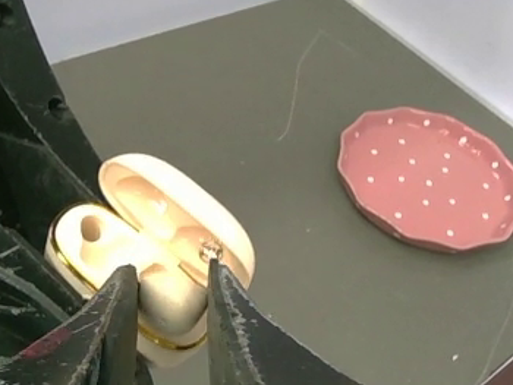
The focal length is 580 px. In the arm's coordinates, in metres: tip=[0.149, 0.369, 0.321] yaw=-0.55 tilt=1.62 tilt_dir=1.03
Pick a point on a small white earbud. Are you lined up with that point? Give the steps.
Small white earbud: pixel (173, 300)
Where the gripper would land if it went straight down: (171, 292)
Gap right in the picture ≈ 0.001 m
Gap up in the picture ≈ -0.003 m
Picture right, in the arm's axes = (cos(yaw), sin(yaw)) = (cos(-0.55), sin(-0.55)) = (0.853, -0.523)
Picture up, in the arm's axes = (-sin(yaw), cos(yaw)) = (0.523, 0.853)
Move = gap right * picture right + gap up * picture up = 0.001 * (0.853, -0.523) + (-0.003) * (0.523, 0.853) = (-0.001, -0.003) m
Target = tip + move = (0.149, 0.369) + (-0.001, -0.003) = (0.148, 0.366) m
Length of the move = sqrt((-0.001)^2 + (-0.003)^2) = 0.003 m
Lined up (within 0.02 m)? 0.003 < 0.02, so yes
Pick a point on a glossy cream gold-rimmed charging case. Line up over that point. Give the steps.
Glossy cream gold-rimmed charging case: pixel (166, 230)
Where the gripper would land if it went straight down: (171, 292)
Gap right in the picture ≈ -0.002 m
Gap up in the picture ≈ 0.018 m
Picture right, in the arm's axes = (cos(yaw), sin(yaw)) = (cos(-0.55), sin(-0.55)) = (0.853, -0.523)
Picture up, in the arm's axes = (-sin(yaw), cos(yaw)) = (0.523, 0.853)
Move = gap right * picture right + gap up * picture up = -0.002 * (0.853, -0.523) + 0.018 * (0.523, 0.853) = (0.008, 0.016) m
Target = tip + move = (0.149, 0.369) + (0.008, 0.016) = (0.157, 0.385) m
Length of the move = sqrt(0.008^2 + 0.016^2) = 0.018 m
Lined up to begin with (within 0.02 m)? 0.018 < 0.02, so yes
